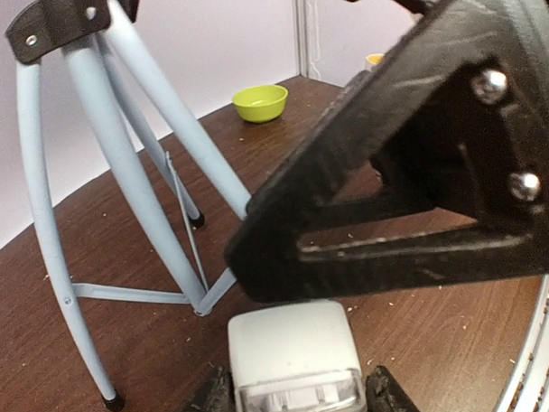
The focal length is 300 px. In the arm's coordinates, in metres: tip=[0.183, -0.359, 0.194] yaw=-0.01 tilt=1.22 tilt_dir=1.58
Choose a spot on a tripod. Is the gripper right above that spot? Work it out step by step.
Tripod: at (99, 22)
Spot straight below the gripper: (300, 383)
Error right in the picture: about -0.083 m
Error up in the picture: about 0.097 m
Picture right, in the arm's axes = (cos(yaw), sin(yaw)) = (cos(-0.01), sin(-0.01)) = (1.000, -0.010)
Picture up, in the arm's axes = (-sin(yaw), cos(yaw)) = (0.010, 1.000)
Move = error right * picture right + error up * picture up = -0.083 * (1.000, -0.010) + 0.097 * (0.010, 1.000) = (-0.082, 0.098) m
New position = tip + move = (0.183, -0.359) + (-0.082, 0.098) = (0.101, -0.261) m
Length of the move = sqrt((-0.082)^2 + 0.098^2) = 0.128 m
Lined up (within 0.02 m)? 0.128 >= 0.02, so no
